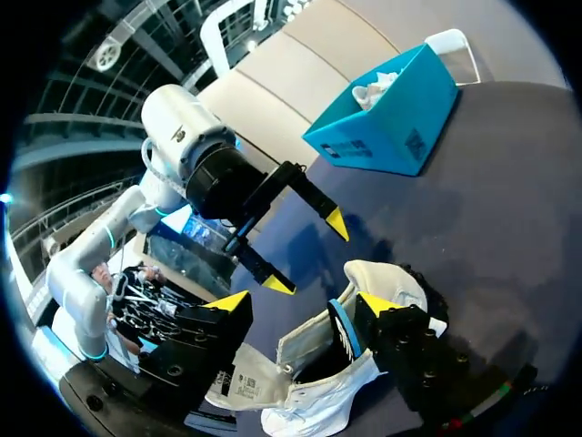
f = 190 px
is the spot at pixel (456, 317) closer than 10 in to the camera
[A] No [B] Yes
B

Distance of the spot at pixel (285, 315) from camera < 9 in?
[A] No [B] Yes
A

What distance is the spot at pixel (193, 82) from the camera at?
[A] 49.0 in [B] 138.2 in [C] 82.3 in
B

